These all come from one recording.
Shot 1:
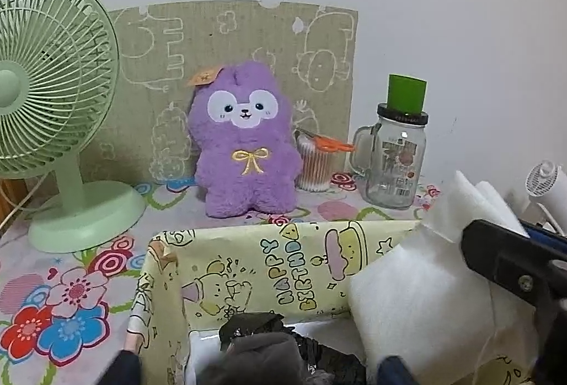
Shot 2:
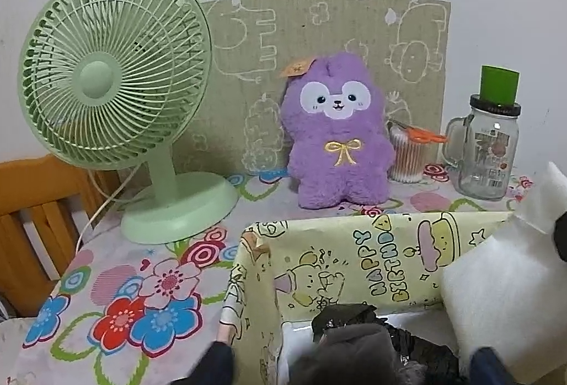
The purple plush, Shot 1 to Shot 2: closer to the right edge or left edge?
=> right edge
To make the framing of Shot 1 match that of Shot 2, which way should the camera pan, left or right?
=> left
